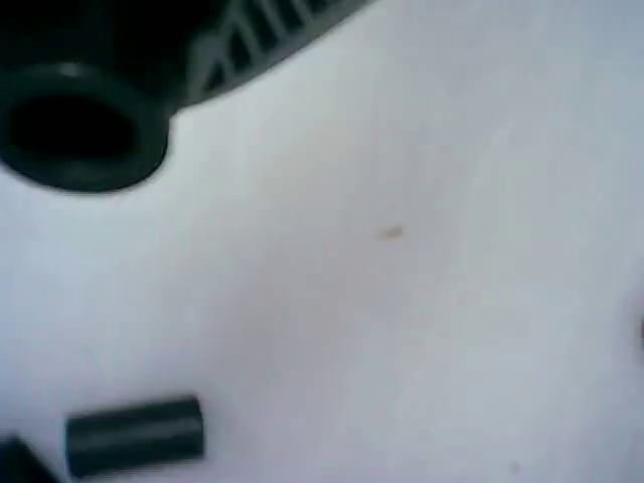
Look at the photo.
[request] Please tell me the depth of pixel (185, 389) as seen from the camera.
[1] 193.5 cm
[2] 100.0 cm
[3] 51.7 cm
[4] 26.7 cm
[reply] 4
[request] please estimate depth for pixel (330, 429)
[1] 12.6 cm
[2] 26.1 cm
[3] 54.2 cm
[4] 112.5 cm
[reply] 2
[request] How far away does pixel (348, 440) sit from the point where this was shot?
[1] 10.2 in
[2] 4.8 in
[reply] 1
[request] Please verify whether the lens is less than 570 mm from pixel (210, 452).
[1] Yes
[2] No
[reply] 1
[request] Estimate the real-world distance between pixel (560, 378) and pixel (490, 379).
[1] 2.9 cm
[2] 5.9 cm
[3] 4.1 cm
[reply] 3
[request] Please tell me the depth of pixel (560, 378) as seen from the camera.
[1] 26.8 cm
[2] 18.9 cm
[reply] 1
